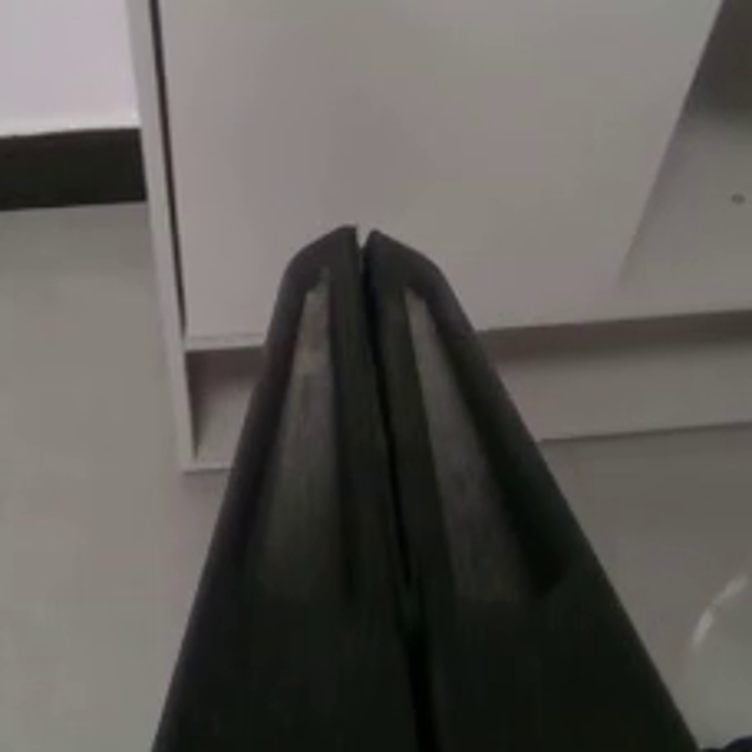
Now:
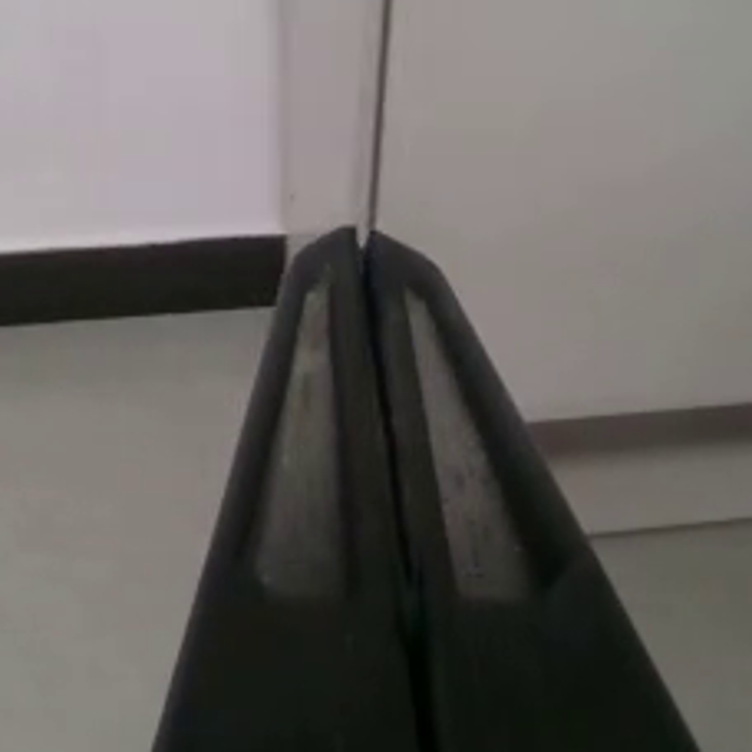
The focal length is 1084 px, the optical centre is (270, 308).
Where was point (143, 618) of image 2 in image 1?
out of view
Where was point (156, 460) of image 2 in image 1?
[11, 364]
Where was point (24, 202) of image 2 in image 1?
out of view
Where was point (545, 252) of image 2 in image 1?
[360, 161]
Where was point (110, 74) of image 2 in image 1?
out of view
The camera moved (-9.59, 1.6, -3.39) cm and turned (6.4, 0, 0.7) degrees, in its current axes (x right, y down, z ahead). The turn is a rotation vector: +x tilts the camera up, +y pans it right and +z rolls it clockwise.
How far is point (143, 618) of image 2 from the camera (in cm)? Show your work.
Same point in image 1: out of view, so can't triangulate
Depth ≈ 68.9 cm
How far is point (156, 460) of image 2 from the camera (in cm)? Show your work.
Same point in image 1: (11, 364)
Lens distortion: small
Corrected for the turn = (11, 364) rotated by (-6.4, 0, -0.7) degrees = (9, 490)
Shift in x = 9 - 156 = -147 px
Pixels from centre = 9 - 270 = -261 px
Depth = (focal length × move right - pixels from centre × move ahead) / shift = (1084 × (-9.59) - (-261) × (-3.39)) / (-147) = (-10395.56 - 884.79) / (-147) = -11280.35 / (-147) = 76.7 cm
